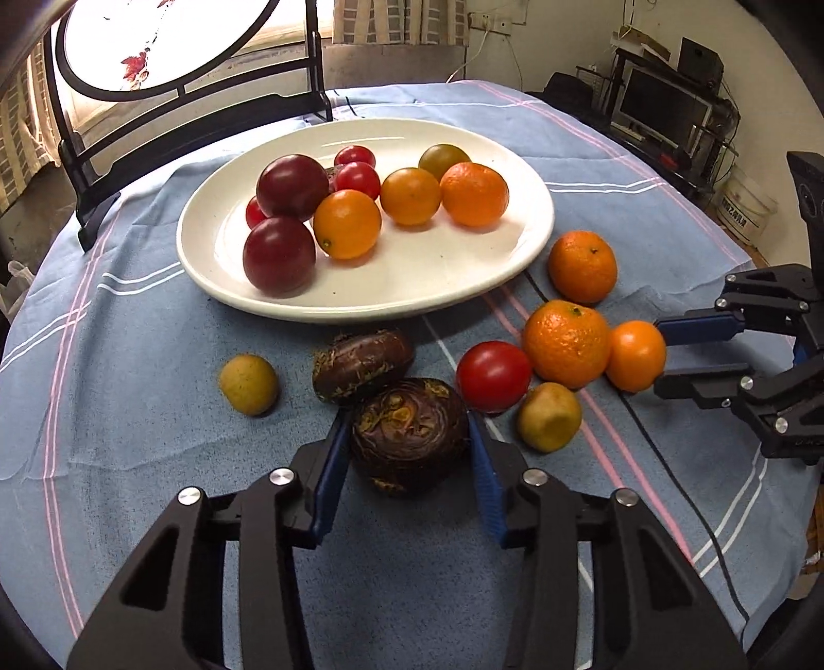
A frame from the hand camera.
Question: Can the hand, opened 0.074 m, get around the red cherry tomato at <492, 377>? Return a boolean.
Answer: True

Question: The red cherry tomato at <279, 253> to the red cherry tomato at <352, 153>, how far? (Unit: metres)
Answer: Approximately 0.125 m

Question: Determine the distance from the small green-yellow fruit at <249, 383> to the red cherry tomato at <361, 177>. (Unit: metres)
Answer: Approximately 0.131 m

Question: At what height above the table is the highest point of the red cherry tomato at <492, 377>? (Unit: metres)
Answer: Approximately 0.023 m

